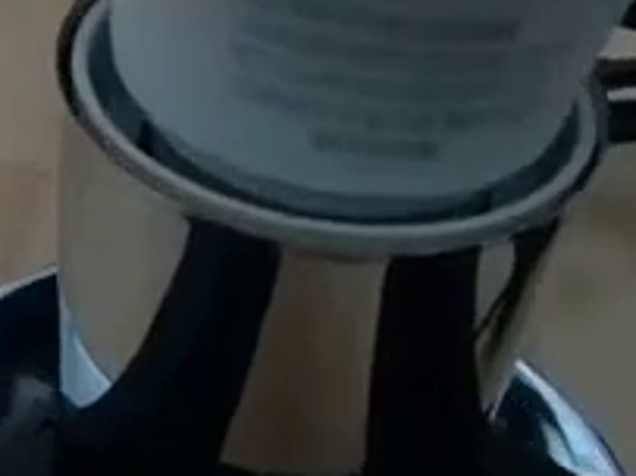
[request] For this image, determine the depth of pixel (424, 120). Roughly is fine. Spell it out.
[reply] Seven centimetres.
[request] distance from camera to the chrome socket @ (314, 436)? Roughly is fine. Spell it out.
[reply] Eight centimetres.
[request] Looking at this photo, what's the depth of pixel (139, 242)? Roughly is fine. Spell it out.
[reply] Seven centimetres.
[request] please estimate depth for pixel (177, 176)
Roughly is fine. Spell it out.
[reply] Seven centimetres.
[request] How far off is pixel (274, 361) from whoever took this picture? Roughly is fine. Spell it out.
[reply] Seven centimetres.
